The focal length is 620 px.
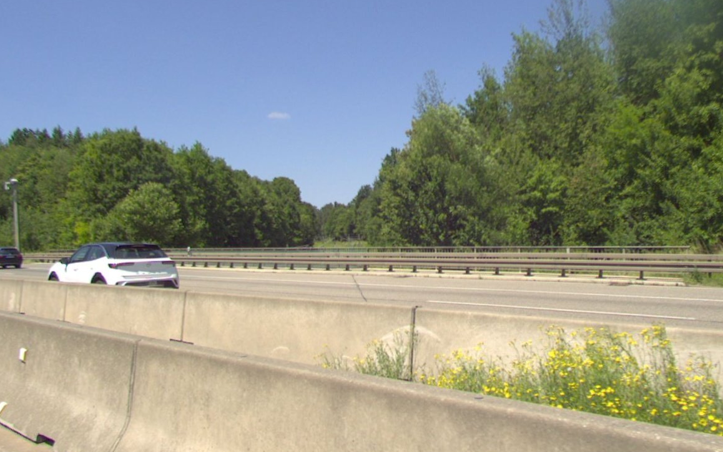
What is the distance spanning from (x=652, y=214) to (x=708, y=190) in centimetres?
464

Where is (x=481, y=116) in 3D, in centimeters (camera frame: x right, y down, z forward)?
(1362, -1203, 7011)

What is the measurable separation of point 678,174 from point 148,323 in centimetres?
2905

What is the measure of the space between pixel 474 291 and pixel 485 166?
1848 centimetres

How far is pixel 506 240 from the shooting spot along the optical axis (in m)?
32.1

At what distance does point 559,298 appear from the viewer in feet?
49.3

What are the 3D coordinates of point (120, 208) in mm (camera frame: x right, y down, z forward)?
(-21266, -1448, 55687)

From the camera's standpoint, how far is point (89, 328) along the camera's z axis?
9147 mm

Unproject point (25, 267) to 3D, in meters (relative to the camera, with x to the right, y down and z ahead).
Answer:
(-21.90, 2.66, 41.26)

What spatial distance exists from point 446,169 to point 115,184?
1359 inches

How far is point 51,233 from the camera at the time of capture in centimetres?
7745

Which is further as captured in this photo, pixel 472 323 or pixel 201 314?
pixel 472 323

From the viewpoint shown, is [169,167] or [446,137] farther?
[169,167]

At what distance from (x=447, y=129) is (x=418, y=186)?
4.72 m

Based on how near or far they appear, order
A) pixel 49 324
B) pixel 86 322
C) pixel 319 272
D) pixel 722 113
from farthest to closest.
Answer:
1. pixel 722 113
2. pixel 319 272
3. pixel 49 324
4. pixel 86 322

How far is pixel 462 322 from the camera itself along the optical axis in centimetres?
1096

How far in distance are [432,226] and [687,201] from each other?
12.2 meters

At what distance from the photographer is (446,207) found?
33095 millimetres

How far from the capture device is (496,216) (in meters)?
33.6

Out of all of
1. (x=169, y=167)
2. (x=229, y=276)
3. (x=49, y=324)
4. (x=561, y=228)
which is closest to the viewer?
(x=49, y=324)

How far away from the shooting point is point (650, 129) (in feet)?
105

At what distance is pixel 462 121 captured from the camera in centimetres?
3606

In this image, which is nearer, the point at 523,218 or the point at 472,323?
the point at 472,323
